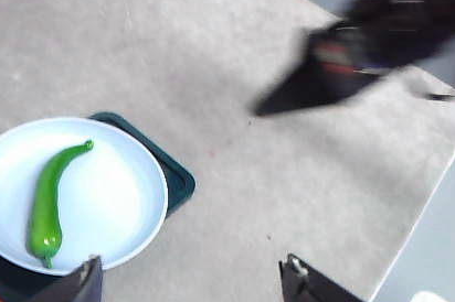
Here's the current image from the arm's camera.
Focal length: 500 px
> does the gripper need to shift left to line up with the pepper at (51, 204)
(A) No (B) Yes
(B)
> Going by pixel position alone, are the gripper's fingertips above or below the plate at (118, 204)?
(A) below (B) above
(A)
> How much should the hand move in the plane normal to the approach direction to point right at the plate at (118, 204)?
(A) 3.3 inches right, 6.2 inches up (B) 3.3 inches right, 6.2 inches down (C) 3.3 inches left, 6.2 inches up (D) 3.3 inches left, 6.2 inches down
(D)
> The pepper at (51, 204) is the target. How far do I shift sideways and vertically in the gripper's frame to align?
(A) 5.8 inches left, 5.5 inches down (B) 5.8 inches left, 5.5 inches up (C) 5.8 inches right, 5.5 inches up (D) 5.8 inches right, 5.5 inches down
(A)
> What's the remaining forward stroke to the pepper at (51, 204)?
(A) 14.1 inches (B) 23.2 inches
(A)
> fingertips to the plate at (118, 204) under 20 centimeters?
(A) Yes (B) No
(B)
